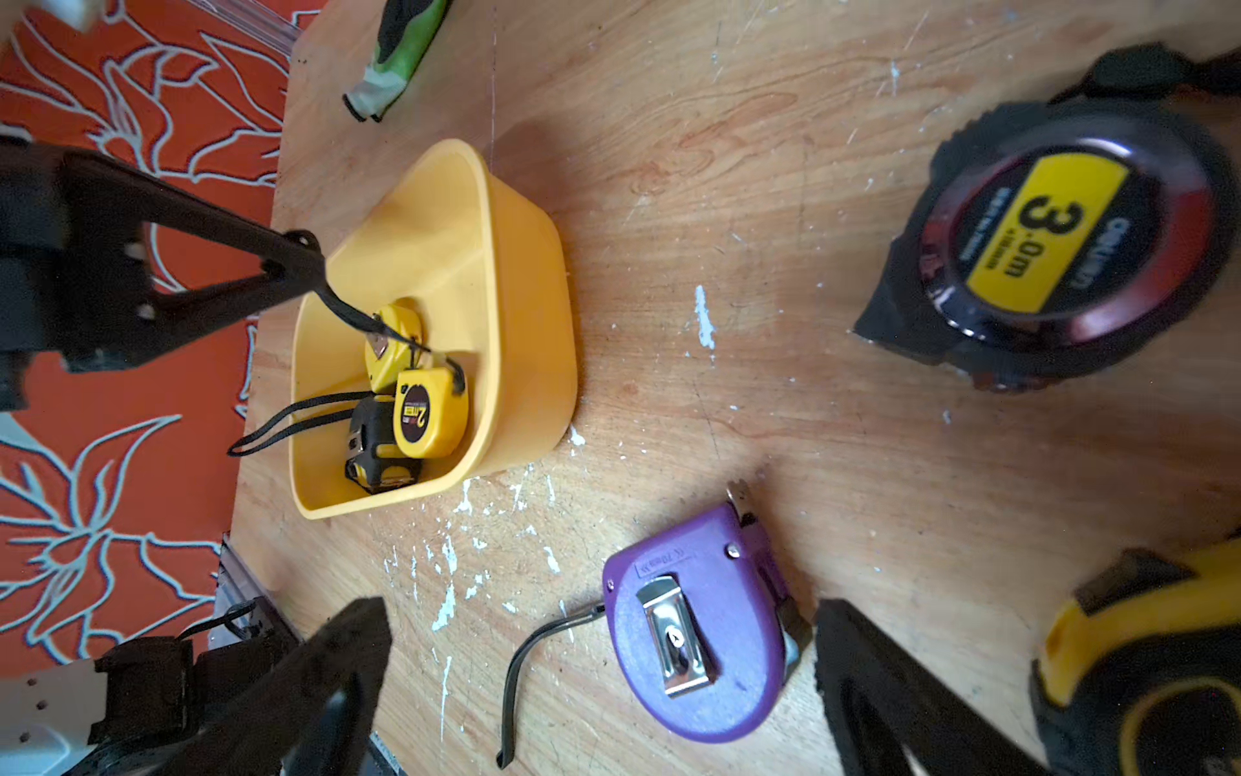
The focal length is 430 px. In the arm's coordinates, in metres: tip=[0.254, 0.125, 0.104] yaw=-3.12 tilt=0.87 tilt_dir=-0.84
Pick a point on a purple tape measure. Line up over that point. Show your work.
Purple tape measure: at (690, 631)
Where the gripper would land: (728, 567)
Gap right in the picture ≈ -0.013 m
Gap up in the picture ≈ -0.021 m
Picture right, in the arm's axes = (cos(yaw), sin(yaw)) = (cos(-3.12), sin(-3.12)) = (-1.000, -0.022)
Picture up, in the arm's axes = (-sin(yaw), cos(yaw)) = (0.022, -1.000)
Move = gap right × picture right + gap up × picture up = -0.013 × (-1.000, -0.022) + (-0.021) × (0.022, -1.000) = (0.013, 0.021) m
Goal = tip + move = (0.254, 0.125) + (0.013, 0.021) = (0.267, 0.146) m
Length of the move = √(0.013² + 0.021²) = 0.025 m
Lined up before moving (within 0.02 m)? 0.025 ≥ 0.02, so no
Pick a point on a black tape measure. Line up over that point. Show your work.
Black tape measure: at (368, 437)
Where the gripper would land: (728, 567)
Gap right in the picture ≈ -0.253 m
Gap up in the picture ≈ 0.043 m
Picture right, in the arm's axes = (cos(yaw), sin(yaw)) = (cos(-3.12), sin(-3.12)) = (-1.000, -0.022)
Picture up, in the arm's axes = (-sin(yaw), cos(yaw)) = (0.022, -1.000)
Move = gap right × picture right + gap up × picture up = -0.253 × (-1.000, -0.022) + 0.043 × (0.022, -1.000) = (0.254, -0.037) m
Goal = tip + move = (0.254, 0.125) + (0.254, -0.037) = (0.508, 0.088) m
Length of the move = √(0.254² + (-0.037)²) = 0.257 m
Lined up before moving (within 0.02 m)? 0.257 ≥ 0.02, so no
